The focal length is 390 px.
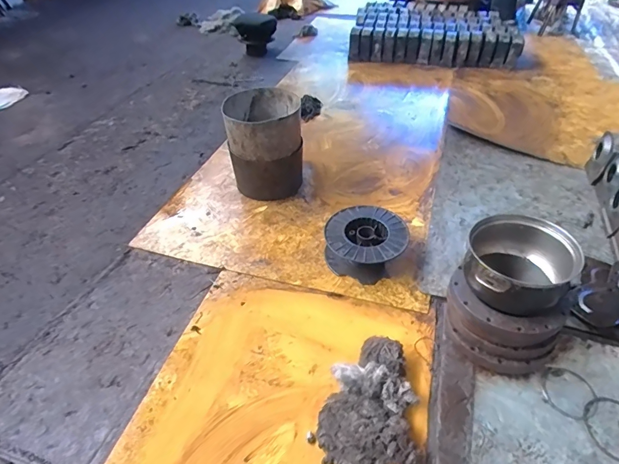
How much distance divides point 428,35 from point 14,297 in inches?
95.41

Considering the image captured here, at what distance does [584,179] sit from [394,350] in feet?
3.583

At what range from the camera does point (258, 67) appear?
262.9 centimetres

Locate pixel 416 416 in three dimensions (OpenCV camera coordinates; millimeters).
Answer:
(238, 411, 873)

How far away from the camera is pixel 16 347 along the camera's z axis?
1170mm

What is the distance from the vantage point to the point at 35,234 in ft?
5.450

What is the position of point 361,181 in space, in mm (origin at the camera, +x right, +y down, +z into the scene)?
(202, -198, 1531)

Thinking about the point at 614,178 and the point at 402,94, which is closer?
the point at 614,178

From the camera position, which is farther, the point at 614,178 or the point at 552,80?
the point at 552,80

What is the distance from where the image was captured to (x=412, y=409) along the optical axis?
0.881 metres

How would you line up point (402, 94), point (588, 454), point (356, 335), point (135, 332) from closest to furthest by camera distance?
point (588, 454) < point (356, 335) < point (135, 332) < point (402, 94)

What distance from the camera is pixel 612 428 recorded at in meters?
0.817

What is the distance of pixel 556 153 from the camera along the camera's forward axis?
5.235 feet

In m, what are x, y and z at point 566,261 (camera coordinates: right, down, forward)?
(0.570, 0.066, 0.869)

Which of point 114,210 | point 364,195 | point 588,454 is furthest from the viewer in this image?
point 114,210

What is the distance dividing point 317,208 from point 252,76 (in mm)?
1401

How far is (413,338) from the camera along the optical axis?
1.007 metres

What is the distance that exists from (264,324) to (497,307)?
0.589 m

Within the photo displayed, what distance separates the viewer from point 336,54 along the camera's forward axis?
2.559 m

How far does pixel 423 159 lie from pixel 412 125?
0.318m

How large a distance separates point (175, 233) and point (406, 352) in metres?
0.906

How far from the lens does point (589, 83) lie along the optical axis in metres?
2.036

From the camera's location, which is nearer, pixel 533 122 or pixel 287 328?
pixel 287 328
